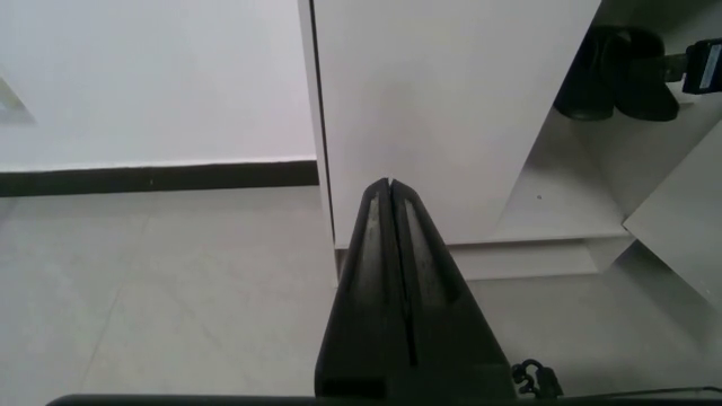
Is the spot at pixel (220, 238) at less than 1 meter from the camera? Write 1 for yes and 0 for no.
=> 1
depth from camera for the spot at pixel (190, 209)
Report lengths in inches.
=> 26.0 inches from the camera.
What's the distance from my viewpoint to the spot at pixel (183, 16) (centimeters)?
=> Approximately 46.8 centimeters.
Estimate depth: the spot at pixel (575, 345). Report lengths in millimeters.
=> 530 millimeters from the camera.
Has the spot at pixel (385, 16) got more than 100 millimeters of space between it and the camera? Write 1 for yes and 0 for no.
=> 1
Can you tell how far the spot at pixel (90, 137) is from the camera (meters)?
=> Approximately 0.595 meters.
